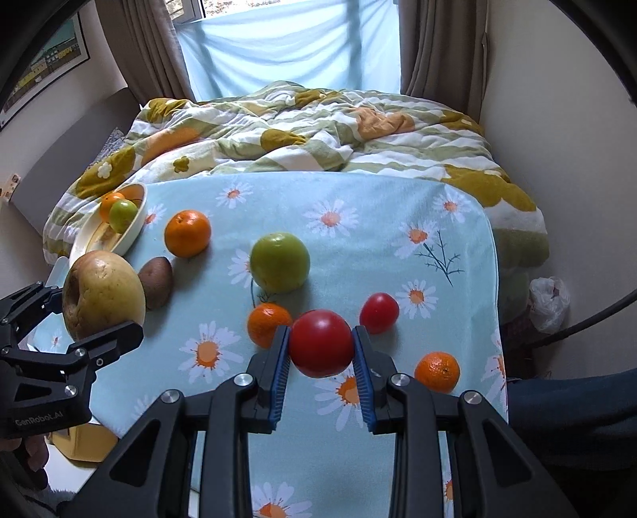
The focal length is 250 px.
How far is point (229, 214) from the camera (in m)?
0.296
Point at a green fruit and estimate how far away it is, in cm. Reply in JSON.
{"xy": [279, 258], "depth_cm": 19.6}
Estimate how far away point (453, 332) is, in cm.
19.1
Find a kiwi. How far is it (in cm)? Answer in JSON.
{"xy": [155, 274], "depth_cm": 21.9}
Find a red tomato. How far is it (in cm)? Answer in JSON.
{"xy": [321, 344], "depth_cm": 10.1}
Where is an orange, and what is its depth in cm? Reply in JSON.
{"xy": [189, 231], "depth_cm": 23.5}
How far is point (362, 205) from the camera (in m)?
0.280
